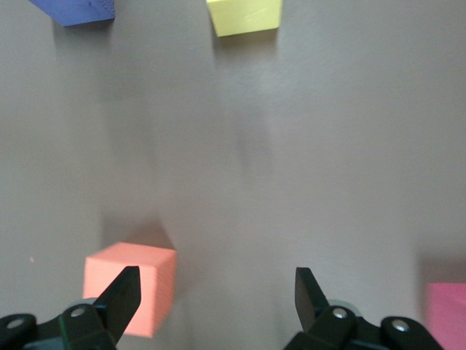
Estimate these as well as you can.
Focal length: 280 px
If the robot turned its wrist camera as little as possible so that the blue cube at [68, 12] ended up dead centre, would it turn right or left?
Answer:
Left.
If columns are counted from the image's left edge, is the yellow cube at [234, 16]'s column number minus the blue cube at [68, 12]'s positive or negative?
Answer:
Positive.
